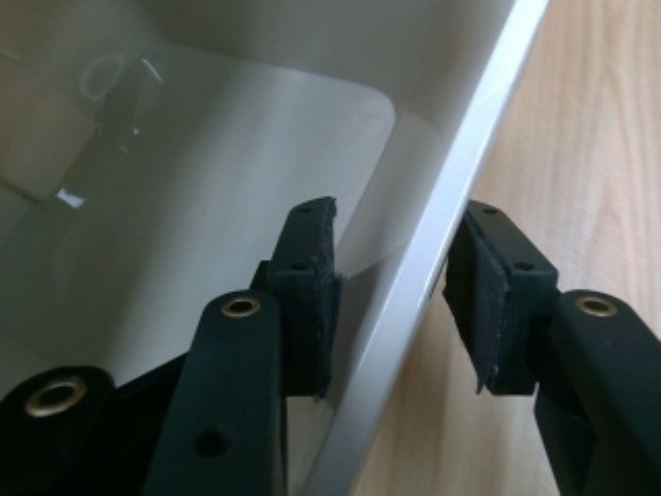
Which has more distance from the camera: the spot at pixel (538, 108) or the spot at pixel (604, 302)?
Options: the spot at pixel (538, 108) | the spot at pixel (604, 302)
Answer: the spot at pixel (538, 108)
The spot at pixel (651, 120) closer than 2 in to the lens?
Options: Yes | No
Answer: No
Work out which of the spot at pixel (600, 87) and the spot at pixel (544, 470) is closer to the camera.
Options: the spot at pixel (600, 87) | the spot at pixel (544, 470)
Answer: the spot at pixel (544, 470)
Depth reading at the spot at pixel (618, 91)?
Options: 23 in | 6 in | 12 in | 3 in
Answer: 6 in
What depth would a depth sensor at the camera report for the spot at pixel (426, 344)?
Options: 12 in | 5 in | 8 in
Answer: 5 in
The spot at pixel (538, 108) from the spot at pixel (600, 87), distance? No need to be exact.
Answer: 1 in
